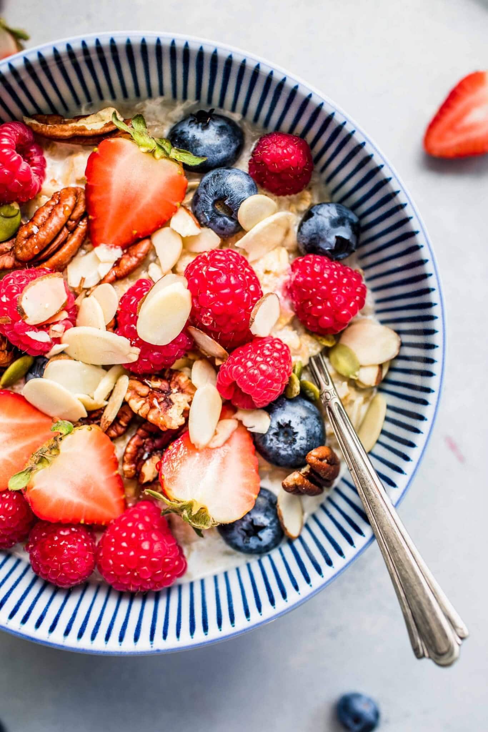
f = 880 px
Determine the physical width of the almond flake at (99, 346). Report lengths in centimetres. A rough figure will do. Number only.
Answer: 1
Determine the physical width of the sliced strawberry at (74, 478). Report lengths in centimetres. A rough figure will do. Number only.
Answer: 3
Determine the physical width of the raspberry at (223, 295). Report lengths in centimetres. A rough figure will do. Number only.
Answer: 2
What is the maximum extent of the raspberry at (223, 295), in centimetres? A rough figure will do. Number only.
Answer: 3
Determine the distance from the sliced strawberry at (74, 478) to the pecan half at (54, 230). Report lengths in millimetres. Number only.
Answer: 77
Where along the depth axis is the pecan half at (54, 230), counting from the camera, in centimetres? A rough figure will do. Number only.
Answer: 27
